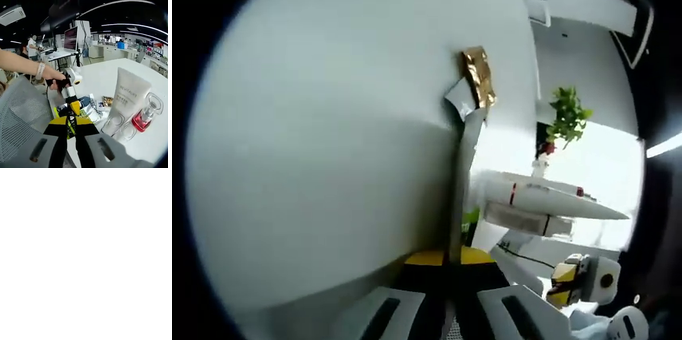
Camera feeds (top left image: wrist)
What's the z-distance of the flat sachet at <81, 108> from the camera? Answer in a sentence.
From where the picture was taken, the flat sachet at <81, 108> is about 247mm away.
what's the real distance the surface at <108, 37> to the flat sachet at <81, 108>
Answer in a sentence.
Between the surface at <108, 37> and the flat sachet at <81, 108>, the distance is 5745mm.
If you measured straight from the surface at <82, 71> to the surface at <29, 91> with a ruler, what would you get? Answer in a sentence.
From the surface at <82, 71> to the surface at <29, 91> it is 412mm.
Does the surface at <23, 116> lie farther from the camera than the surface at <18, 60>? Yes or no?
no
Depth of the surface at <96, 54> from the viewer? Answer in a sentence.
From the lens, the surface at <96, 54> is about 3363mm away.
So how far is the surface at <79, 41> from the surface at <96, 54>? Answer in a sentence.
Going straight from the surface at <79, 41> to the surface at <96, 54> covers 1288mm.
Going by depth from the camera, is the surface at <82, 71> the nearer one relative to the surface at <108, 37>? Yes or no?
yes
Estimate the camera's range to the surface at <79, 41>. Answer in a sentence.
The distance from the camera to the surface at <79, 41> is 3599mm.
